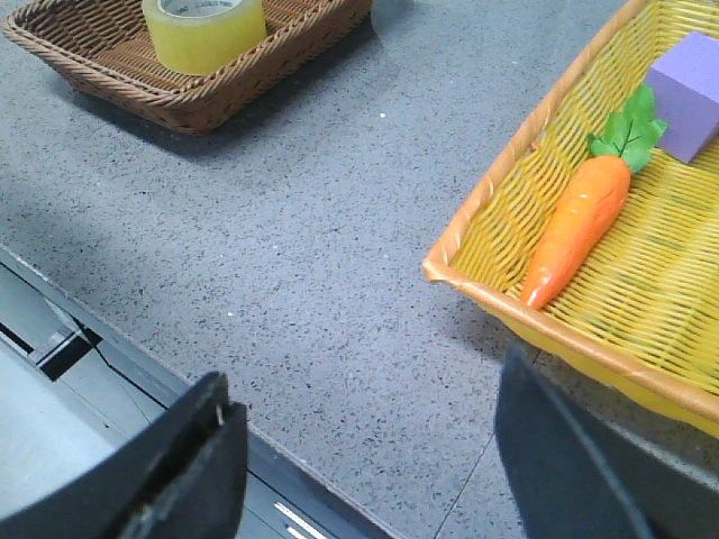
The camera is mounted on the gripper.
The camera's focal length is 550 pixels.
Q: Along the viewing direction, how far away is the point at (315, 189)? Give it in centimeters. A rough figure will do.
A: The point at (315, 189) sits about 44 centimeters away.
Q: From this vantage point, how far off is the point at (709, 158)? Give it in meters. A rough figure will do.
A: About 0.43 meters.
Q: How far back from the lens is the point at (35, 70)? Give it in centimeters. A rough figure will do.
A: Somewhere near 57 centimeters.
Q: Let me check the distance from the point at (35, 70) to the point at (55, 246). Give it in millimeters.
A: My estimate is 263 millimeters.
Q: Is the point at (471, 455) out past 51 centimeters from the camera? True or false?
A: False
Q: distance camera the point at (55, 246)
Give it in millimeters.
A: The depth is 408 millimeters.
